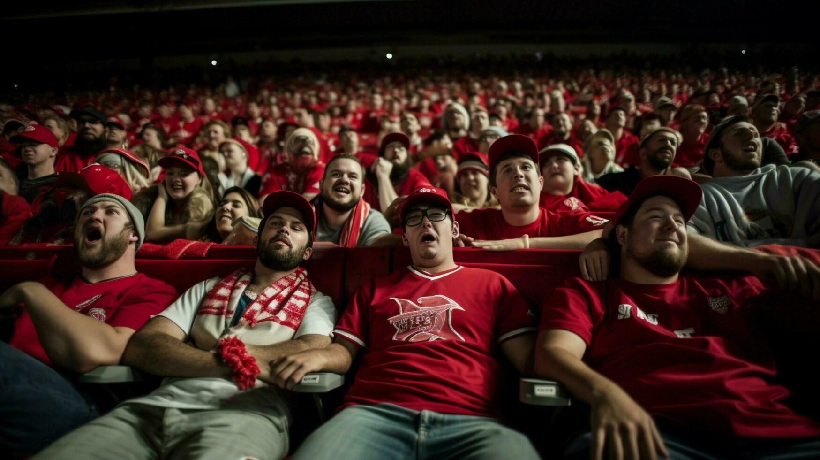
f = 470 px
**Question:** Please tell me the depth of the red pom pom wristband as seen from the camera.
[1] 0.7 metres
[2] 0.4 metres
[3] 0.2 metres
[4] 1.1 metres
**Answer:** 4

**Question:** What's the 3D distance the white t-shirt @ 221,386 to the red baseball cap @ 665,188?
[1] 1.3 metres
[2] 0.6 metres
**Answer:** 1

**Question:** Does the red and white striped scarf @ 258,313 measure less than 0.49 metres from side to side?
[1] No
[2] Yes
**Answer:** 2

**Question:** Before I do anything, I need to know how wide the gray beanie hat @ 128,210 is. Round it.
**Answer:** 0.2 metres.

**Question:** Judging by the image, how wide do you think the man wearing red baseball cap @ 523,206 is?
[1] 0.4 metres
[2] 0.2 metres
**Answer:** 1

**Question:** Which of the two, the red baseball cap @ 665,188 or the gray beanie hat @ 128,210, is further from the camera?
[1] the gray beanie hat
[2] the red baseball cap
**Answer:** 1

